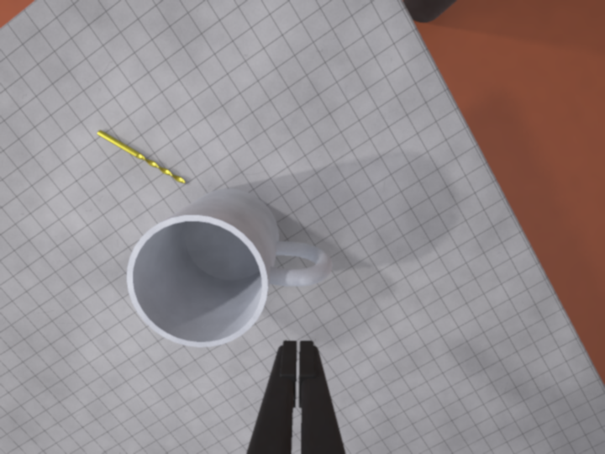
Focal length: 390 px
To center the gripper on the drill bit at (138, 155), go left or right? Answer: Looks like left.
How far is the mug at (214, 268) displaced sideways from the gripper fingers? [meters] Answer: About 0.065 m left, I think.
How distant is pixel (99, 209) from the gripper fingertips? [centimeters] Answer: About 20.8 cm straight-line.
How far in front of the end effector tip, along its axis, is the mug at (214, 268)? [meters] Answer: 0.137 m more.
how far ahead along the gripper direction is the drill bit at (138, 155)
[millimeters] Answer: About 135 mm, forward only.
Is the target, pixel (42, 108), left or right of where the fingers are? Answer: That's left.
